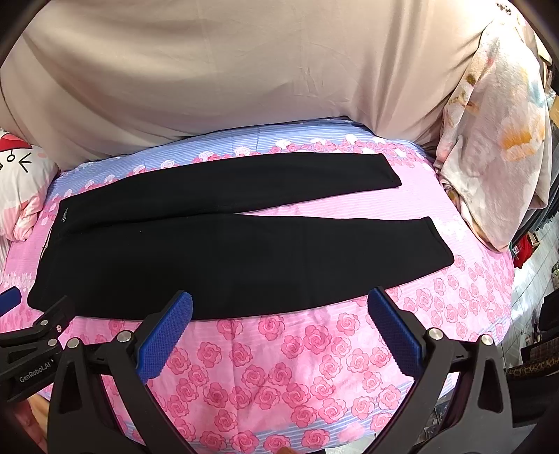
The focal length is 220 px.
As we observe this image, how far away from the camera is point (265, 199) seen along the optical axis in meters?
0.39

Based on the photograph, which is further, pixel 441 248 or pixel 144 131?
pixel 144 131

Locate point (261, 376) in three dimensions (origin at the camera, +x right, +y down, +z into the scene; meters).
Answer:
(-0.021, 0.189, 0.224)

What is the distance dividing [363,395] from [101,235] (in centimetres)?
52.7

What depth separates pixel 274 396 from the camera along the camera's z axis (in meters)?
0.21

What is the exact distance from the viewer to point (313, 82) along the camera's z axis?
0.40m

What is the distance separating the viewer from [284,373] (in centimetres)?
22.6

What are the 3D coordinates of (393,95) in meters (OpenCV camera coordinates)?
(0.301, -0.345, 0.423)

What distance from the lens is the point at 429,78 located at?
356 mm

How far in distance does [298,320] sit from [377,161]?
1.369 ft

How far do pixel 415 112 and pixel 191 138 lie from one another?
65.0 centimetres

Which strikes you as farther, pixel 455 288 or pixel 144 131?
pixel 144 131

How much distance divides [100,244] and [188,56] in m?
0.40

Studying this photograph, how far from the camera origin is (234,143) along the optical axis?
1.693ft

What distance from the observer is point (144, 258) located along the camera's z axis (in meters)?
0.31

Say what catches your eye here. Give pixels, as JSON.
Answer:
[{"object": "floral pillow", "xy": [495, 139]}]

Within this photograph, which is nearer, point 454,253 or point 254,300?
point 254,300

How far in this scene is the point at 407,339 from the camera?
65mm
